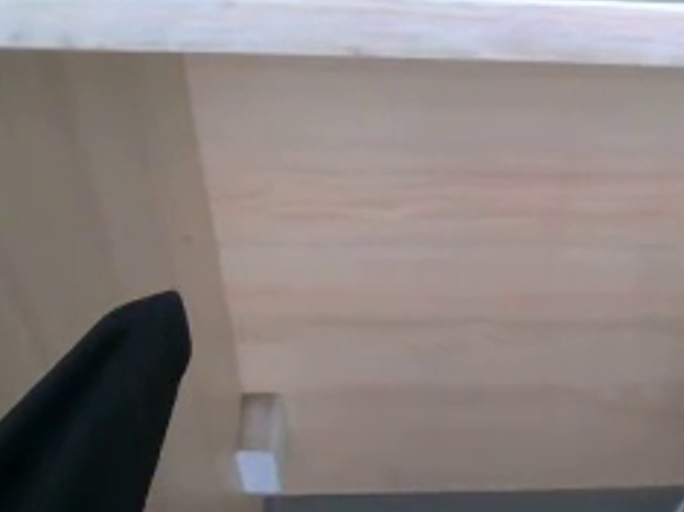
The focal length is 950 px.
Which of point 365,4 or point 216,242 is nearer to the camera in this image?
point 365,4

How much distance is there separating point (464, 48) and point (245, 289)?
756 millimetres

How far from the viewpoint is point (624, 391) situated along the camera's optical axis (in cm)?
108.1

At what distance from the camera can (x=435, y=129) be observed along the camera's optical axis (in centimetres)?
85.6

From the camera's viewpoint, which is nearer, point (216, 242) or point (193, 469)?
point (193, 469)

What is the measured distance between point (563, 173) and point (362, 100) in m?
0.195

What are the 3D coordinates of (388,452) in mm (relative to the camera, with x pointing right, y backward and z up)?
(58, -1164, -239)

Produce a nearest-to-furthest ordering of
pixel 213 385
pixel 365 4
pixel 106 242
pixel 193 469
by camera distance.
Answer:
pixel 365 4 → pixel 106 242 → pixel 193 469 → pixel 213 385

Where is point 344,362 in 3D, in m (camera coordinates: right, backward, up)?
(0.006, -1.059, -0.117)

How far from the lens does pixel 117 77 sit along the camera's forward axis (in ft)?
2.113

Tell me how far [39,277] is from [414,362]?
2.017ft

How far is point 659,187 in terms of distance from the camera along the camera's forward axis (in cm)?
88.7

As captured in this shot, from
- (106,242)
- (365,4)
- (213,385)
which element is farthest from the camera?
(213,385)

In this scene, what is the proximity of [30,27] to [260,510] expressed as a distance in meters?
1.017

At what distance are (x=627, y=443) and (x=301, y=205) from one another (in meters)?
0.525

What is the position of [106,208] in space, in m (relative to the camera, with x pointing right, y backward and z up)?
(-0.134, -0.602, 0.026)

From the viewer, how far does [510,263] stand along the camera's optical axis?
95.8 cm

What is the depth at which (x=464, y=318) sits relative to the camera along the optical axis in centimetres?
101.1

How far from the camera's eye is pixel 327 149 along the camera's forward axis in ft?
2.866

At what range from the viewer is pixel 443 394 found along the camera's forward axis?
109.2 centimetres

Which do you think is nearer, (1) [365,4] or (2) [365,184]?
(1) [365,4]

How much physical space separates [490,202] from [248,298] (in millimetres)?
263

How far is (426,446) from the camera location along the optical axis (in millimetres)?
1155
